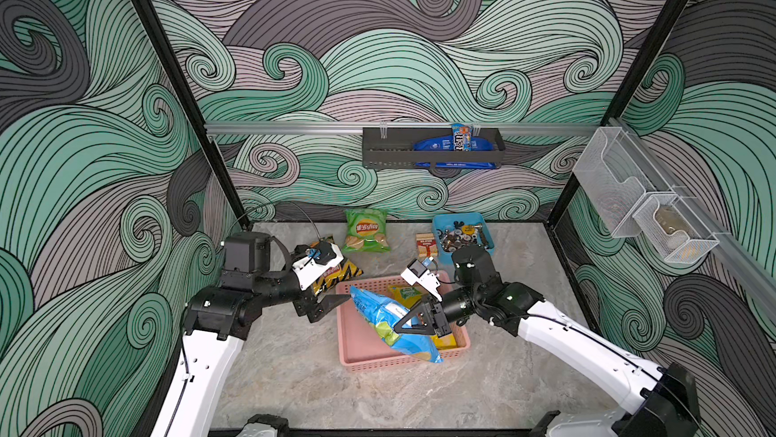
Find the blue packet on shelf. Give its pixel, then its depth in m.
(438, 143), 0.947 m
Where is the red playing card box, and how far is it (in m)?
(427, 247), 1.135 m
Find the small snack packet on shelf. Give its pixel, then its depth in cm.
(462, 132), 92.5 cm
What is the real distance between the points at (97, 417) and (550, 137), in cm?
133.6
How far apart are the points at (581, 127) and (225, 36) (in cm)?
101.6
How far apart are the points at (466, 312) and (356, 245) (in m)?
0.56
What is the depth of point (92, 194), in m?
0.62
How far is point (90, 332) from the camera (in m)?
0.62
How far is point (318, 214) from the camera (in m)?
1.23
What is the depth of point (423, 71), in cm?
86.6
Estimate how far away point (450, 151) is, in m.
0.93
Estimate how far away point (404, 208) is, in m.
1.23
